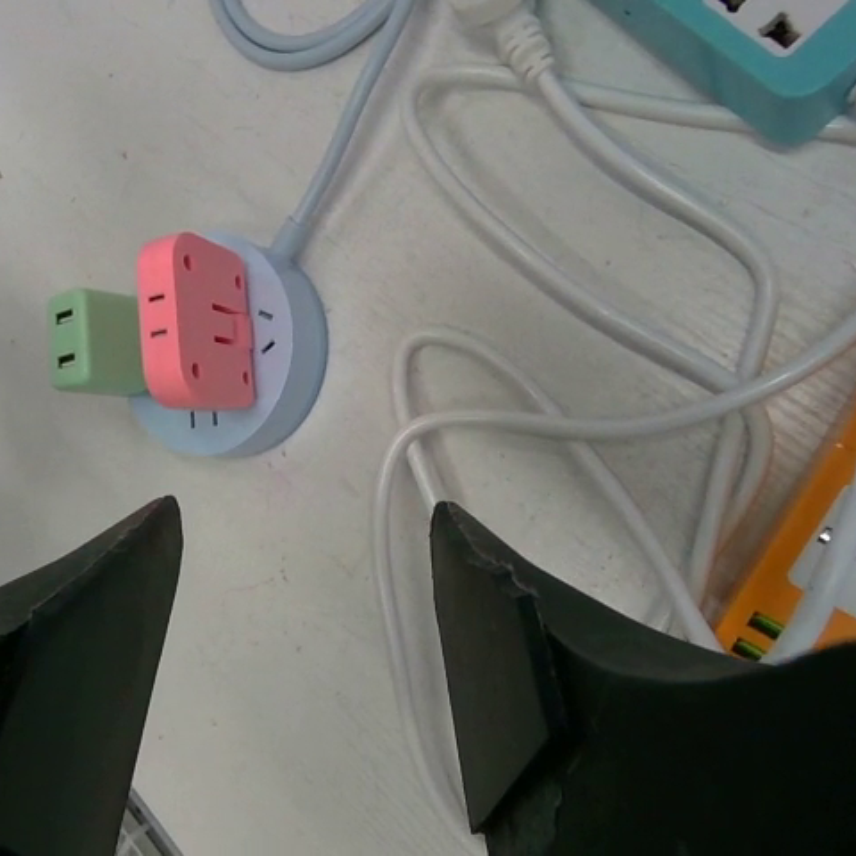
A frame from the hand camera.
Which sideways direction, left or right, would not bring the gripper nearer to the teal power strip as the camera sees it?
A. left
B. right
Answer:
A
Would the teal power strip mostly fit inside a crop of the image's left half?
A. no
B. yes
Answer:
A
